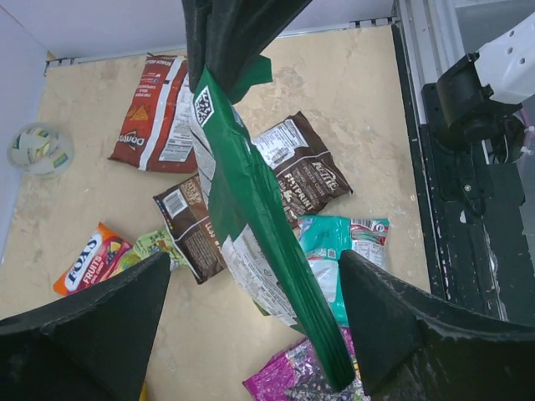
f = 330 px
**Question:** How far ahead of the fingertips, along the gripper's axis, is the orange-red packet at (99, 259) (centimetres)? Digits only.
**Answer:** 19.0

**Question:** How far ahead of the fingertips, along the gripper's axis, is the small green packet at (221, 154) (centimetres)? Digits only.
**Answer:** 3.3

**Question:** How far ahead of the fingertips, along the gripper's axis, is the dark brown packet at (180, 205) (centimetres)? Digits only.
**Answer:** 25.8

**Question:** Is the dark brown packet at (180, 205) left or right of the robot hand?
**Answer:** left

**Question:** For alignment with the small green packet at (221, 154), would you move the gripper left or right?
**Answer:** left

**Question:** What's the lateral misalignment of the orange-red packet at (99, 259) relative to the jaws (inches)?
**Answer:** left: 10.0

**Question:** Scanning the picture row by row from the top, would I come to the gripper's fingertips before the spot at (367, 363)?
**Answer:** yes

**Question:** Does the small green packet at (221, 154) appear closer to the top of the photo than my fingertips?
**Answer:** yes

